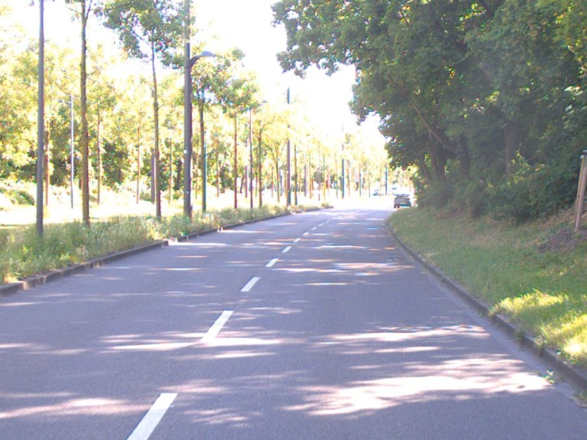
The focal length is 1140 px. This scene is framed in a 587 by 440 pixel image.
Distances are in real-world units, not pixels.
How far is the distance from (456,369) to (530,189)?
51.4ft

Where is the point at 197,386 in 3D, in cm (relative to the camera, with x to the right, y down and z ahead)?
(-76, 125, 905)

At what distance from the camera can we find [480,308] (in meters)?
15.2

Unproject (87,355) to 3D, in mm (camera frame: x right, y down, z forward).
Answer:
(-1906, 1193, 10631)

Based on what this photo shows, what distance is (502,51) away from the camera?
23170 mm

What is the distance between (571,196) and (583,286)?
8.81m

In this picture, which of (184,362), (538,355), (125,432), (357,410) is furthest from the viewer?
(538,355)

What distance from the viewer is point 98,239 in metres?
24.8

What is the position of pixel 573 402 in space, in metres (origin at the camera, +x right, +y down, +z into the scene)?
(2.08, 1.29, 8.41)

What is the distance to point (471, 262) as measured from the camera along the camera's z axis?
19730 millimetres

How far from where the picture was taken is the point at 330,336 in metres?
12.3

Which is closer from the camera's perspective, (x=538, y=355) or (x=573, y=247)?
(x=538, y=355)

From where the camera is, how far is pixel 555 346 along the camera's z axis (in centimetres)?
1057

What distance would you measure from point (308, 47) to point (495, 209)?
1408cm

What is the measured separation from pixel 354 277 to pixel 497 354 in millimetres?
9618

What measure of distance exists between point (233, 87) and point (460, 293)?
3181cm

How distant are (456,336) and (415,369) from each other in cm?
236

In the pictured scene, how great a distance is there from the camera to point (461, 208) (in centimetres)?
3987

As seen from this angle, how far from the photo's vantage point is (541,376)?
963cm

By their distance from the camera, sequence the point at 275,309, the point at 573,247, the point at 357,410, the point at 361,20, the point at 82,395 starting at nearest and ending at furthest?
the point at 357,410, the point at 82,395, the point at 275,309, the point at 573,247, the point at 361,20

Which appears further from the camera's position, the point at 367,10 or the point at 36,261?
the point at 367,10

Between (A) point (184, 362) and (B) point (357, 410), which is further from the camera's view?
(A) point (184, 362)

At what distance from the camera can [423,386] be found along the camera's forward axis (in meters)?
9.14
